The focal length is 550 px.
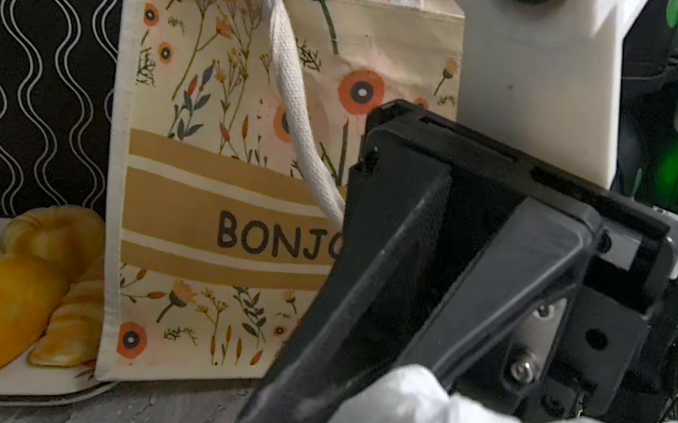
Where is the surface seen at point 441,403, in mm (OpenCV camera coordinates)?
(17, 30, 89)

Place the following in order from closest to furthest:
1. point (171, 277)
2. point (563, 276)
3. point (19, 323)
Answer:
point (563, 276)
point (171, 277)
point (19, 323)

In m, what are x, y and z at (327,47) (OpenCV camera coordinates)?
(-0.003, -0.095, 0.353)

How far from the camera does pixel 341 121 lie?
37.5 centimetres

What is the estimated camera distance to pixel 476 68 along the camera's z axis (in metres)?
0.15

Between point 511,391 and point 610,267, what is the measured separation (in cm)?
4.3

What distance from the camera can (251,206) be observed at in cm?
41.7

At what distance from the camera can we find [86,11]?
627mm

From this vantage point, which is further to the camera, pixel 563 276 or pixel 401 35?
pixel 401 35

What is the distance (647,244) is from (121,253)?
15.63 inches

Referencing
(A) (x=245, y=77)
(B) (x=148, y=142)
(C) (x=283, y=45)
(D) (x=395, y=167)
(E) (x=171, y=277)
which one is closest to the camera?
(D) (x=395, y=167)

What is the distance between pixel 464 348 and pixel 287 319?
371 mm

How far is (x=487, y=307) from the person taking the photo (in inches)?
4.60

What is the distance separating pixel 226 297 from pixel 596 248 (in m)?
0.36

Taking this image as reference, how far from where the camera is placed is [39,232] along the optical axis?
24.13 inches

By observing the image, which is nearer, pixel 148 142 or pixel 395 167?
pixel 395 167

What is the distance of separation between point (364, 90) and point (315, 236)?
11.2cm

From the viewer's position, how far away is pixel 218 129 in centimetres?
40.8

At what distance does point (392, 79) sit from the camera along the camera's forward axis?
1.196 feet

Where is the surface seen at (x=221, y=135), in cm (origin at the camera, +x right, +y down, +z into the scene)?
(-7.4, -4.9, 40.9)

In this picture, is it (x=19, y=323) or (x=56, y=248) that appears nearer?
(x=19, y=323)

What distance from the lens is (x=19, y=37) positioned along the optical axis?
2.124 ft

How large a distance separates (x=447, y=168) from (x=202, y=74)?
0.29m
